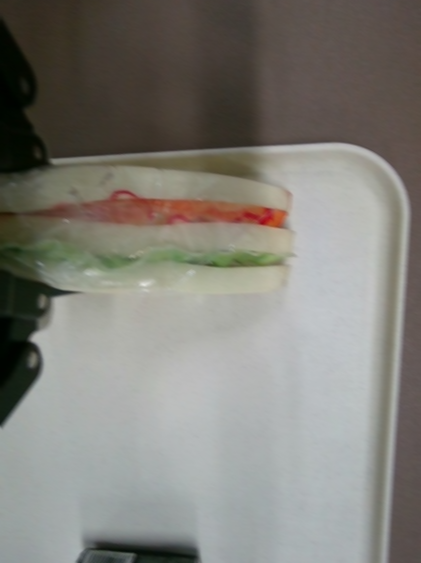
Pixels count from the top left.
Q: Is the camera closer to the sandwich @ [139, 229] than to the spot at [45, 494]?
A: yes
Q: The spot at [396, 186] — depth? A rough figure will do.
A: 169 millimeters
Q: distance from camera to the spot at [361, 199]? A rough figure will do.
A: 174 millimeters
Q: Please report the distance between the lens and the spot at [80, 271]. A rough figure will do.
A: 112 millimeters
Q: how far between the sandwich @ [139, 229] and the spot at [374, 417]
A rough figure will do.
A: 152 millimeters
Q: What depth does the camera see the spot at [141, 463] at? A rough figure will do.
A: 212 millimeters
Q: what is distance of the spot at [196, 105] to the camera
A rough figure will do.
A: 188 millimeters
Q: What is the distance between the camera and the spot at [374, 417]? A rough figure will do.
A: 182 millimeters
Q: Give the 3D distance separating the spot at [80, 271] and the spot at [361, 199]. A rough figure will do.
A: 135 millimeters
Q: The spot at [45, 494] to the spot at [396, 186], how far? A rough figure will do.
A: 272 millimeters
